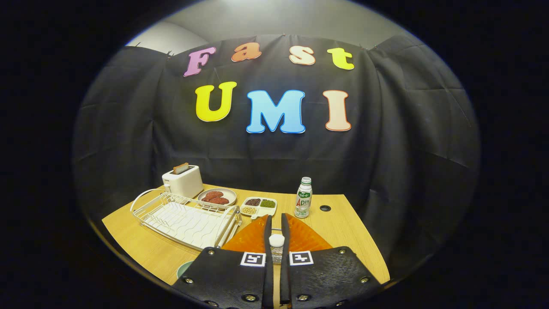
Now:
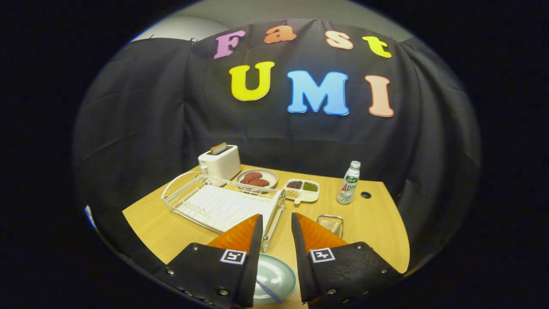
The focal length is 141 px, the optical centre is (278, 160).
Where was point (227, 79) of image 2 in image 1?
[192, 98]
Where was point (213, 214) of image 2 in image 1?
[176, 228]
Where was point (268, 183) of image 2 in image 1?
[228, 201]
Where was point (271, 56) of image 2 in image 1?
[235, 75]
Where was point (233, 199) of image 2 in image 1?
[193, 215]
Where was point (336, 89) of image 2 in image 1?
[292, 107]
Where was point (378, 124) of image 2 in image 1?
[335, 139]
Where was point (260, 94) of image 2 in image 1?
[221, 115]
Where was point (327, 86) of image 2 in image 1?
[284, 105]
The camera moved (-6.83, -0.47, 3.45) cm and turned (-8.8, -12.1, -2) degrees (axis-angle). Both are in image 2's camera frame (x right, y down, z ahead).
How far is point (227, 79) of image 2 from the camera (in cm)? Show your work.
In image 1: (192, 98)
Lens distortion: too large to triangulate
Depth by eye ≈ 74.8 cm
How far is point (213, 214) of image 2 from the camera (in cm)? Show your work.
In image 1: (176, 228)
Lens distortion: too large to triangulate
Depth by eye ≈ 42.0 cm
